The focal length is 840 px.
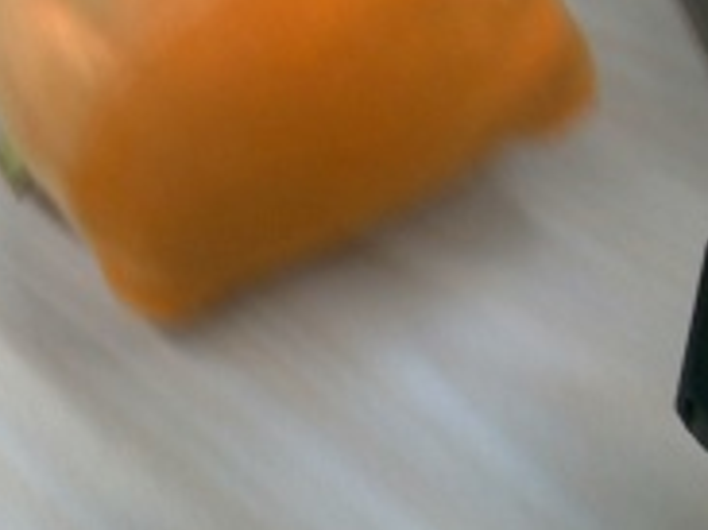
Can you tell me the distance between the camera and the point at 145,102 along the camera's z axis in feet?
0.45

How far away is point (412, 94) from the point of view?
0.497 ft

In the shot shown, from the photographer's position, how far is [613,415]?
0.635 ft

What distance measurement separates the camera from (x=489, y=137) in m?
0.17

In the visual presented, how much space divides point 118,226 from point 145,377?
44 millimetres

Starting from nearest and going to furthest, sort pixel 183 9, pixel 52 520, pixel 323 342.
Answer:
pixel 183 9, pixel 52 520, pixel 323 342

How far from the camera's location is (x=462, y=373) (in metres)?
0.19

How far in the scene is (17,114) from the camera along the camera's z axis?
0.501 ft

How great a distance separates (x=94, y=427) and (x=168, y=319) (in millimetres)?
28

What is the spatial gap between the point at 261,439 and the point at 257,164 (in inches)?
2.51

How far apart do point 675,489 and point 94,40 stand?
0.14 metres

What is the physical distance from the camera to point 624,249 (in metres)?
0.21

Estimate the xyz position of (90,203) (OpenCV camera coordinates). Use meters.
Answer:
(-0.049, -0.011, 0.151)

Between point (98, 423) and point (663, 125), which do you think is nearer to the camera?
point (98, 423)

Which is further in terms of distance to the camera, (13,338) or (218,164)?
(13,338)

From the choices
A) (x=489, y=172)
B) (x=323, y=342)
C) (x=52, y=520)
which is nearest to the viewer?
(x=52, y=520)

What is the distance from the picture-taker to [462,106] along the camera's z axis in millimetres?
159

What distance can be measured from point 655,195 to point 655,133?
0.066 feet

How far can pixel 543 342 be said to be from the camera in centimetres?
20.0

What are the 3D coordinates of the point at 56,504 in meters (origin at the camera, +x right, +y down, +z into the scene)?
(-0.061, 0.050, 0.169)

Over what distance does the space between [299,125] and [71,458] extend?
0.09 meters

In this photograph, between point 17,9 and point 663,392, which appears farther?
point 663,392

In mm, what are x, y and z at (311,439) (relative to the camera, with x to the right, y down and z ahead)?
(-10, 37, 183)
